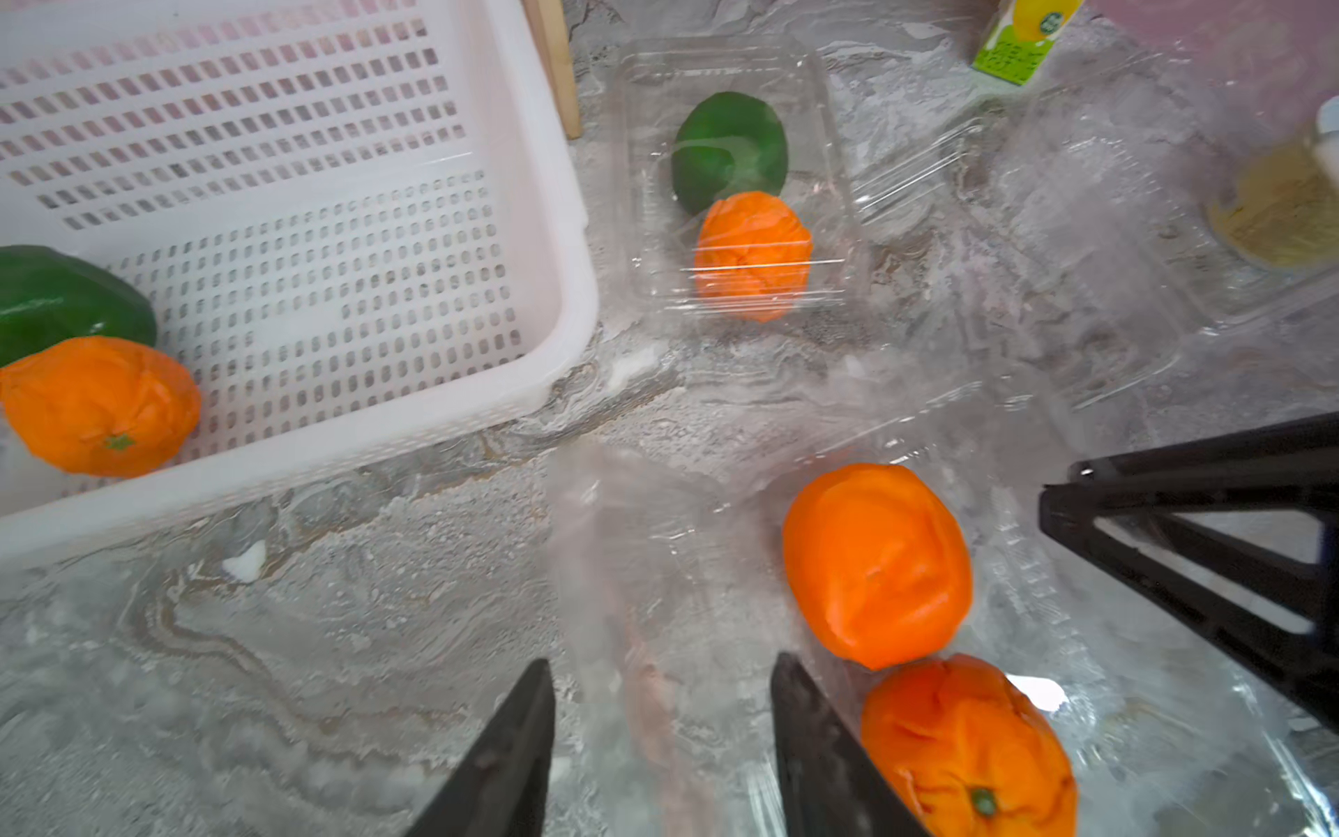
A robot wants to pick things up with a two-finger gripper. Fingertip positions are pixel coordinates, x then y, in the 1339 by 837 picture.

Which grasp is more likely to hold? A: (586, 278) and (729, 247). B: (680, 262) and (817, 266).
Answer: B

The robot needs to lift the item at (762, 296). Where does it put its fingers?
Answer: [[678, 252], [822, 290]]

